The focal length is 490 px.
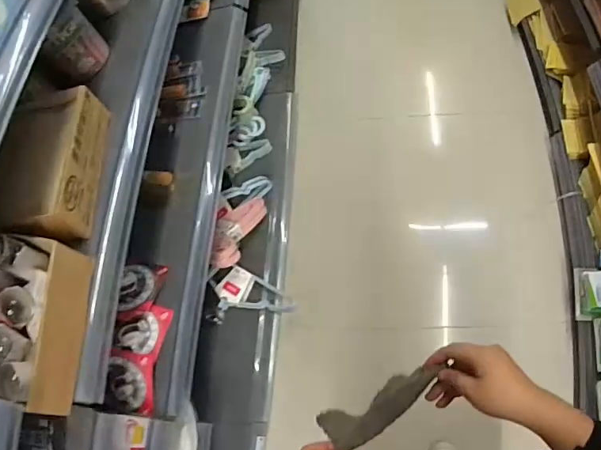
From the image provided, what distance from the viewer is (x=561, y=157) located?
54.44 inches

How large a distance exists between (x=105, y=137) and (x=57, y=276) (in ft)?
0.952

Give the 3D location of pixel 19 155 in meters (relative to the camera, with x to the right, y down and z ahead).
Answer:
(-0.499, -0.125, 0.760)

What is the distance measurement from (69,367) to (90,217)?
0.816 feet

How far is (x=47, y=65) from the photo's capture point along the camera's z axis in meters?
0.797

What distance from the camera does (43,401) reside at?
0.589m

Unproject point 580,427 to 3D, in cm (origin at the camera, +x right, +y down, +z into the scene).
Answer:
(26.9, 18.8, 37.5)

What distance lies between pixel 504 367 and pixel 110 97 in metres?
0.805

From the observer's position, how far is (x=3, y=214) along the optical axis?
27.38 inches

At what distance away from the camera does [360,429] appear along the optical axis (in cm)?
48.3

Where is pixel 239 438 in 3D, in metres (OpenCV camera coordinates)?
(-0.158, 0.602, 1.266)

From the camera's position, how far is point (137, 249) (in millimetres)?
1081

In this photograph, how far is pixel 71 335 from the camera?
649mm

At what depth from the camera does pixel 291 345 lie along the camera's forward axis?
4.887 feet

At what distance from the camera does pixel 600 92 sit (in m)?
1.063
